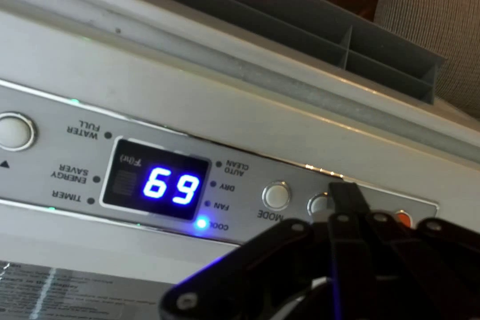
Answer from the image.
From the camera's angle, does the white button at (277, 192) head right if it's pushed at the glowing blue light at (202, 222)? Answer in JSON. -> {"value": "no"}
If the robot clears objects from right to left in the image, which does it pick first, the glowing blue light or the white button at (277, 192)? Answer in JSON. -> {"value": "the white button"}
